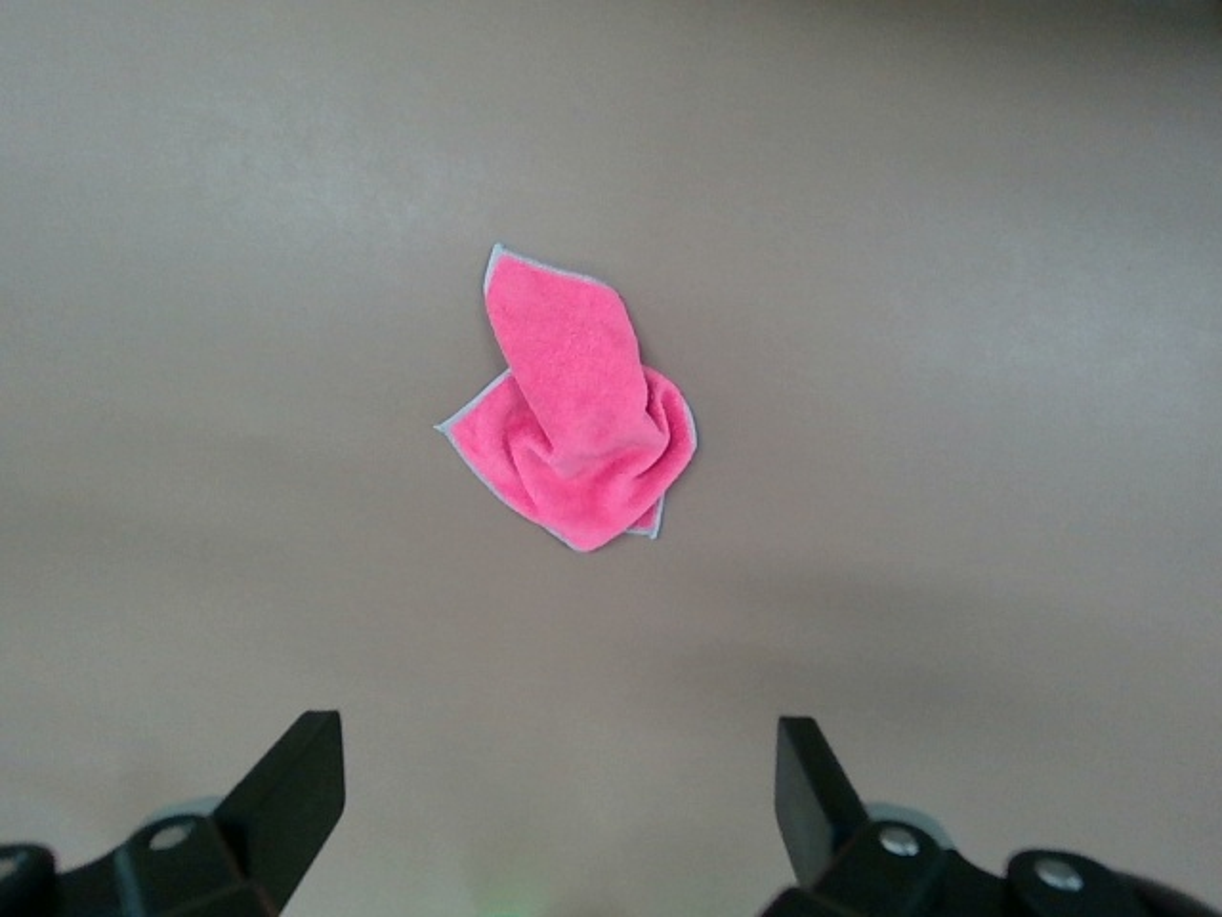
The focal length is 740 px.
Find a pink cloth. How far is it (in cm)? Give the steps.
Pixel: (579, 434)
Edges: (532, 521), (614, 293)
Size in the image = √((614 − 532)² + (521 − 293)²) = 242 px
Actual size ≈ 19.5 cm
Distance from the camera = focal length × actual size ÷ size in the image = 740 × 19.5 ÷ 242 = 59.6 cm
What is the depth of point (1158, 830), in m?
0.66
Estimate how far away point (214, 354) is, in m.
0.59
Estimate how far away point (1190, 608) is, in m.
0.62
